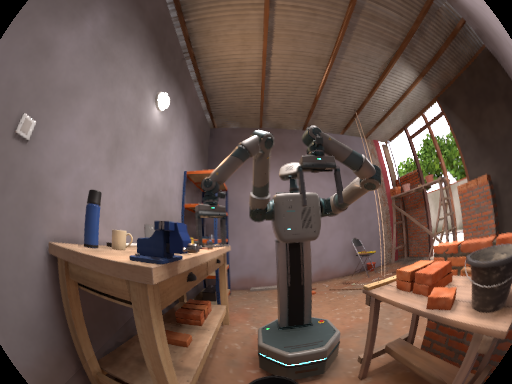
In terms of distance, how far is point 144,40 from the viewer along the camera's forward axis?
92.0 centimetres

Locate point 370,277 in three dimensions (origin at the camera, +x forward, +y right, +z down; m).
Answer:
(2.577, 2.109, 1.575)

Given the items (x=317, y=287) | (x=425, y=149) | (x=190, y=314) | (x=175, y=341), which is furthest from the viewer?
(x=425, y=149)

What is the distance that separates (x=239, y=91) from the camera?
9.037 ft

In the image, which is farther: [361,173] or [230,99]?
[230,99]

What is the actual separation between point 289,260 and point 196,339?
33.55 inches

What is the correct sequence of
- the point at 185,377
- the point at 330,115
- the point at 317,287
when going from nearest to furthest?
the point at 185,377
the point at 317,287
the point at 330,115

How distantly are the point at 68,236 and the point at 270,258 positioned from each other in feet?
9.847

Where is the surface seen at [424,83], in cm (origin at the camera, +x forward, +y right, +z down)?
(188.6, 324.7, -209.1)

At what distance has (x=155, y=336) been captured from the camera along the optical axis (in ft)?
1.144

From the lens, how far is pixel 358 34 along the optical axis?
1.472 metres

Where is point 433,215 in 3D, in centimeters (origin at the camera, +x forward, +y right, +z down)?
(585.0, 898.0, 118.9)

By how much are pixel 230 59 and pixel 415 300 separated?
304.3 cm

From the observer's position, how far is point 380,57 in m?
1.742

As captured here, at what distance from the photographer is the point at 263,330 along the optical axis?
1.009 meters

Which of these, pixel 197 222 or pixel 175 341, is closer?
pixel 197 222

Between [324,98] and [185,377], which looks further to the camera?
[324,98]

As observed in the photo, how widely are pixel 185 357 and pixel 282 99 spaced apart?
3.626 m

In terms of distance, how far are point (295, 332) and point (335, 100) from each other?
11.800ft

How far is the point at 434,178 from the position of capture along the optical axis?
21.107 feet

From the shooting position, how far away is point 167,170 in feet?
5.579

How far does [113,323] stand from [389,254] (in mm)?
4917

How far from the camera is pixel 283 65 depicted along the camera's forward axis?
2.204 m
